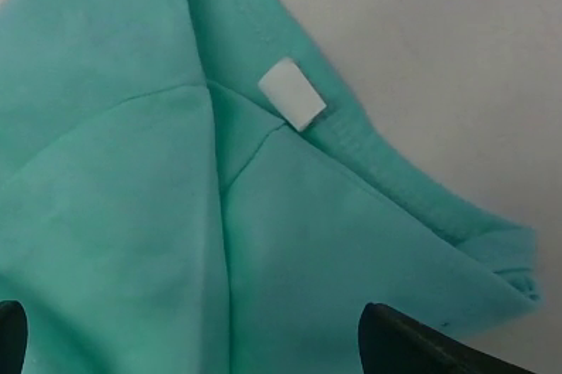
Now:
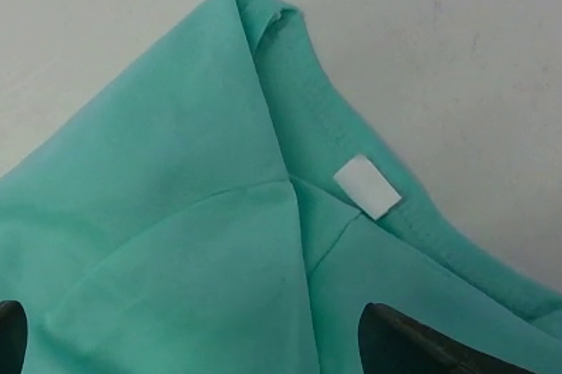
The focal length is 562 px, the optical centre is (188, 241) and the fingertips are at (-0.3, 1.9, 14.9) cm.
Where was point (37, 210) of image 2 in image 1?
out of view
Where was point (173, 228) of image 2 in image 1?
[85, 137]
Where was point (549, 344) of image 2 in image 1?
[471, 269]
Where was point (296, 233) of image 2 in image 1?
[210, 143]
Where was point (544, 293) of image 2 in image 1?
[477, 216]
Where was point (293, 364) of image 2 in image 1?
[202, 285]
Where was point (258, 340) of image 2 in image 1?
[167, 259]
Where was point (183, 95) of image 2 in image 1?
out of view
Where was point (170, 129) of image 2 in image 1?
[82, 30]
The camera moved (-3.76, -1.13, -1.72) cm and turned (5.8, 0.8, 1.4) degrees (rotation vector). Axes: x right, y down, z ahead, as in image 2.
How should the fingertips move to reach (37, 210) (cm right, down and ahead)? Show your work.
Match in image 1: out of view, so can't triangulate
Depth ≈ 26.4 cm
Right of the camera = (x - centre x) * depth / focal length = (37 - 188) * 26.4 / 562 = -7.1 cm
Down from the camera = (y - centre y) * depth / focal length = (210 - 241) * 26.4 / 562 = -1.5 cm
Offset = (right, down, depth) - fingertips = (-7.1, -1.5, 26.4) - (-0.3, 1.9, 14.9) = (-6.8, -3.4, 11.5) cm
Is that point where the fingertips would close? no
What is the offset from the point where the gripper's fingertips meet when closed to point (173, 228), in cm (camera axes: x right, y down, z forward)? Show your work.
Match in image 1: (85, 137)
Lens distortion: small
With the camera's turn undone = (85, 137) rotated by (-5.8, -0.8, -1.4) degrees = (76, 197)
Parallax in x = 76 - 173 = -97 px
Pixels from centre = 76 - 188 = -112 px
Depth = (focal length * move right - pixels from centre * move ahead) / parallax = (562 * (-3.76) - (-112) * (-1.72)) / (-97) = (-2113.12 - 192.64) / (-97) = -2305.76 / (-97) = 23.8 cm
Right of the camera = (x - centre x) * depth / focal length = (173 - 188) * 23.8 / 562 = -0.6 cm
Down from the camera = (y - centre y) * depth / focal length = (228 - 241) * 23.8 / 562 = -0.6 cm
Offset = (right, down, depth) - fingertips = (-0.6, -0.6, 23.8) - (-0.3, 1.9, 14.9) = (-0.3, -2.5, 8.9) cm
Is that point where the fingertips would close? no
